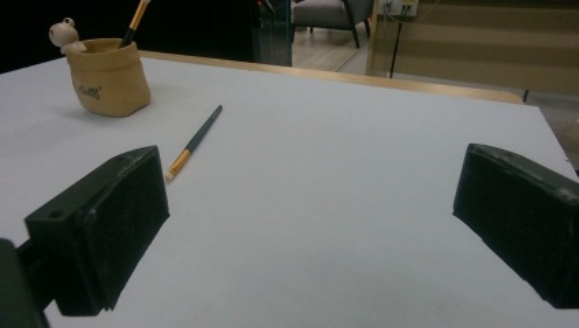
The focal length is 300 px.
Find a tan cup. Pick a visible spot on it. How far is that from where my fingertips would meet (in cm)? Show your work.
Where the fingertips would meet: pixel (312, 181), depth ≈ 11.2 cm
Tan cup: pixel (109, 82), depth ≈ 33.7 cm
Forward = object depth - fingertip depth = 33.7 - 11.2 = 22.5 cm
Right of the fingertips ≈ -21.4 cm
Down from the fingertips ≈ -9.9 cm
Straight-line distance = sqrt(forward^2 + right^2 + down^2) = sqrt(22.5^2 + (-21.4)^2 + (-9.9)^2) = 32.6 cm
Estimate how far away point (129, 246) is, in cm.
7.1
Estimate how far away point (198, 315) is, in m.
0.160
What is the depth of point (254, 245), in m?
0.198
